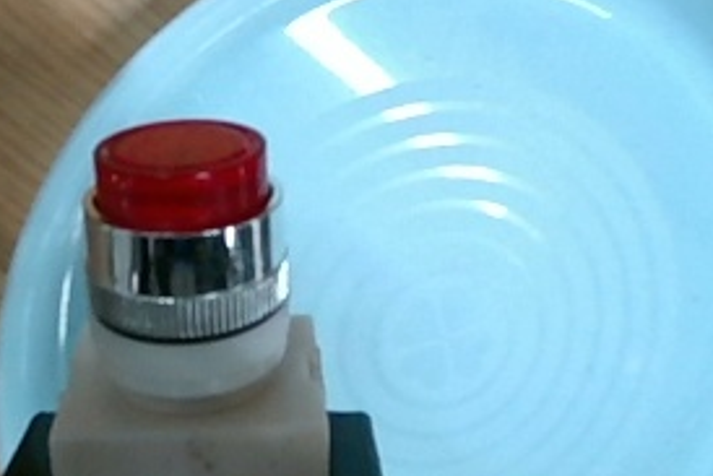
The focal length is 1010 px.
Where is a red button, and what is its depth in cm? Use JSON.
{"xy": [167, 175], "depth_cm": 12.5}
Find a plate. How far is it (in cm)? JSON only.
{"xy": [578, 209], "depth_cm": 22.0}
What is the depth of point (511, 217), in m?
0.218
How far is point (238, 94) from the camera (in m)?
0.196
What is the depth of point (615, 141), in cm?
21.8
